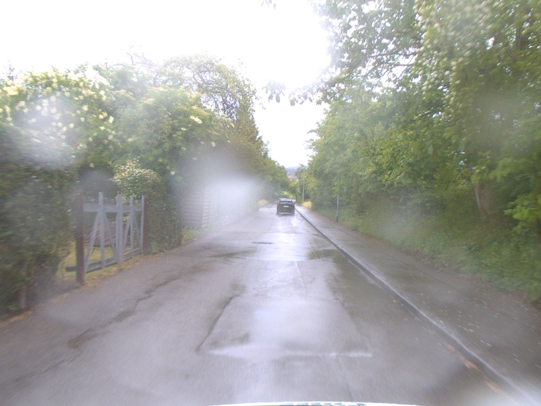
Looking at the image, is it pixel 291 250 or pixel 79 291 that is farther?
pixel 291 250

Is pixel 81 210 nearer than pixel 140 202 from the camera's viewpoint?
Yes

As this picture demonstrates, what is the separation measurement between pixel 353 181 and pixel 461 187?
1437 cm

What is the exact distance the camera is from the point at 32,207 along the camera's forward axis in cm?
709

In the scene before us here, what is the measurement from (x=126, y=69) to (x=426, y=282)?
1322cm

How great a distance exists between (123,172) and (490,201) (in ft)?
29.2

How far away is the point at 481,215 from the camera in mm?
12443

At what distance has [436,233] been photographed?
46.8ft

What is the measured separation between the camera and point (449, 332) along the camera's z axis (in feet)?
20.2

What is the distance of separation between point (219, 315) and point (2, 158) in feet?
10.4

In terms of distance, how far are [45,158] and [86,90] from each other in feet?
29.6

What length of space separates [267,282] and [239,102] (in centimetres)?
2366

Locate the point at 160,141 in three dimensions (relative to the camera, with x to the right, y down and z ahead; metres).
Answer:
(-3.01, -1.60, 15.06)

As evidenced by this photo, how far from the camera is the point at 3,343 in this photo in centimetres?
588

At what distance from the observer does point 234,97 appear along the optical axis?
1264 inches

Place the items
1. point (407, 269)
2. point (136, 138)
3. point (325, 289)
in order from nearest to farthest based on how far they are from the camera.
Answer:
point (325, 289), point (407, 269), point (136, 138)

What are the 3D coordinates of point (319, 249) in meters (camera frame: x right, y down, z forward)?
(1.59, 1.43, 17.79)

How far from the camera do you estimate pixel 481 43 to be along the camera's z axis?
20.8 ft

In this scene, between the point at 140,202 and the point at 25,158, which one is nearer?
the point at 25,158

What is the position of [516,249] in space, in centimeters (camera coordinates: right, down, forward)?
(434, 79, 946)

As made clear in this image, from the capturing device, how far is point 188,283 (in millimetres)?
9808

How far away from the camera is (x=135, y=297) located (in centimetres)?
841

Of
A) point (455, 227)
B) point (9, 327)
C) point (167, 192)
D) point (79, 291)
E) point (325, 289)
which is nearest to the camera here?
point (9, 327)
